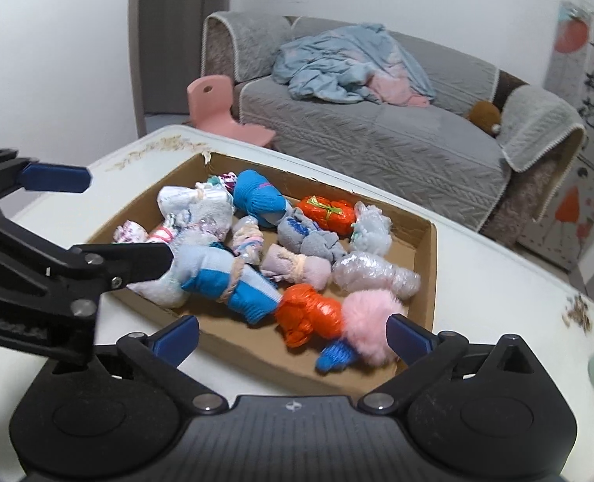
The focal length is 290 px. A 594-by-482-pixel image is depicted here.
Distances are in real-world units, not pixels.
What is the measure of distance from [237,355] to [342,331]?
81 millimetres

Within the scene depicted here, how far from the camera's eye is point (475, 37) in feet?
3.380

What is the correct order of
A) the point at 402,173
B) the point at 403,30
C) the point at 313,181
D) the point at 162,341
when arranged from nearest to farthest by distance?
the point at 162,341
the point at 313,181
the point at 402,173
the point at 403,30

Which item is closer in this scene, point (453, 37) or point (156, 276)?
point (156, 276)

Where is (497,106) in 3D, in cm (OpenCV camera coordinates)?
(100.7, -68.9, 108.2)

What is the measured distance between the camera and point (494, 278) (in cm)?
32.6

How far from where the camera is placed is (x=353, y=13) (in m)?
1.248

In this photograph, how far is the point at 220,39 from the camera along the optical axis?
3.350ft

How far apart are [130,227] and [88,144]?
1.228 m

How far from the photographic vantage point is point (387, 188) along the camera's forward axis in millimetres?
1096

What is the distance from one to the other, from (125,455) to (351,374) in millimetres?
215

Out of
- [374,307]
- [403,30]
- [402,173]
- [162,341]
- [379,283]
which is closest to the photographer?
[162,341]

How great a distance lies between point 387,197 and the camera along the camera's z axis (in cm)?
42.7

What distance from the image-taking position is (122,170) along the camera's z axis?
42.7cm

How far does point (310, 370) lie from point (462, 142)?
105.4 cm

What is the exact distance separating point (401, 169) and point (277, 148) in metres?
0.530

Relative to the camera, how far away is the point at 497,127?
1.026m

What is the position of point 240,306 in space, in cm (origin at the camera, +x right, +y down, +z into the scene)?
(-4.7, 5.3, 23.0)

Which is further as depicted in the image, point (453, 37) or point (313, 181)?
point (453, 37)

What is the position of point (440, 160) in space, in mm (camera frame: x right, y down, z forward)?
(520, -295, 930)

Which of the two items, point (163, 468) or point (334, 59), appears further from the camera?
point (334, 59)

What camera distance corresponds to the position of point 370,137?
1.011 metres

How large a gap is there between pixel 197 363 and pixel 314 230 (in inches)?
6.74
